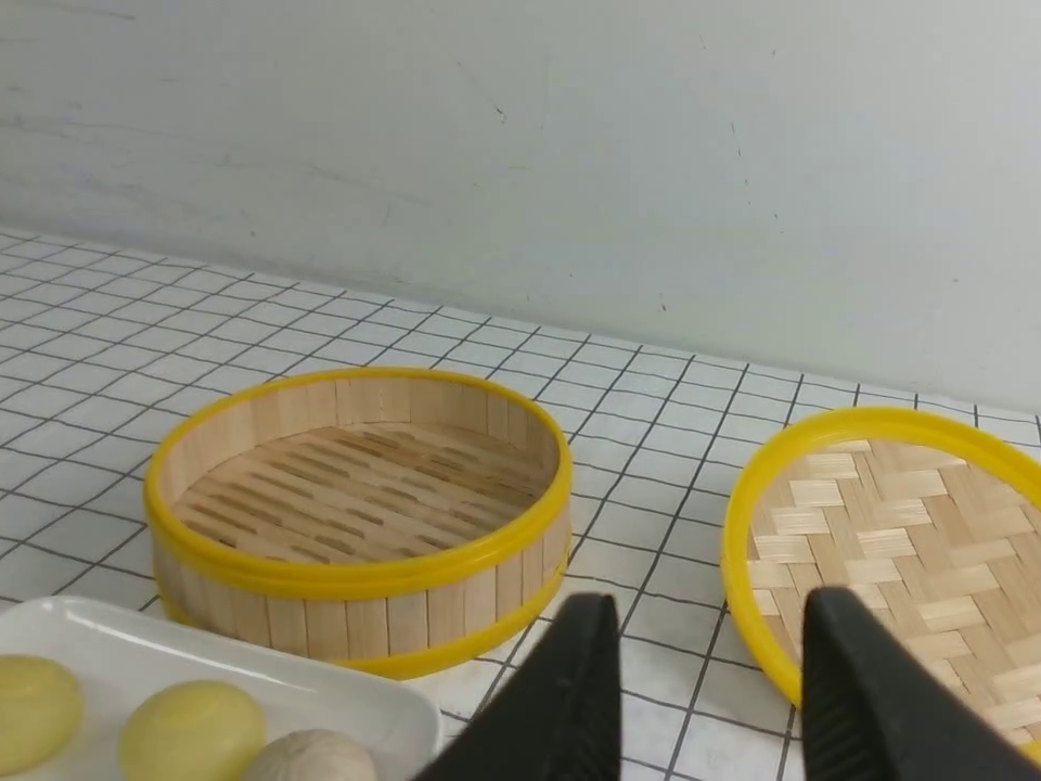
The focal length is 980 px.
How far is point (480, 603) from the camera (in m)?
0.49
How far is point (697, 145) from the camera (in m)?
0.79
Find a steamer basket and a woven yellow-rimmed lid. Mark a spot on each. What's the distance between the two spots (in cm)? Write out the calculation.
Steamer basket: pixel (360, 486), depth ≈ 58.9 cm
Woven yellow-rimmed lid: pixel (890, 506), depth ≈ 57.3 cm
Gap in the image plane ≈ 31.4 cm
Depth gap = 58.9 - 57.3 = 1.6 cm
Straight-line distance = √(gap in the image plane² + depth gap²) = √(31.4² + 1.6²) = 31.4 cm
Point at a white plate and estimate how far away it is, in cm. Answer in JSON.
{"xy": [129, 652], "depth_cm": 47.3}
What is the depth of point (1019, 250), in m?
0.75
